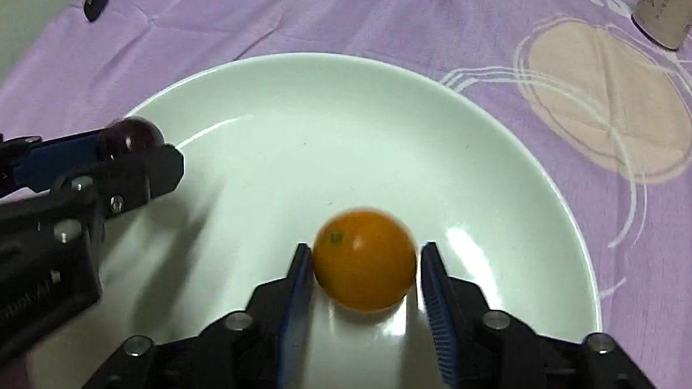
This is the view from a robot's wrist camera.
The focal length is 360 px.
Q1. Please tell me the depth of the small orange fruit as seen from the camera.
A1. 9.8 cm.

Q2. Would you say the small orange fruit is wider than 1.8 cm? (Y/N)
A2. Y.

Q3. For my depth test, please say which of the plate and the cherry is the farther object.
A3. The plate.

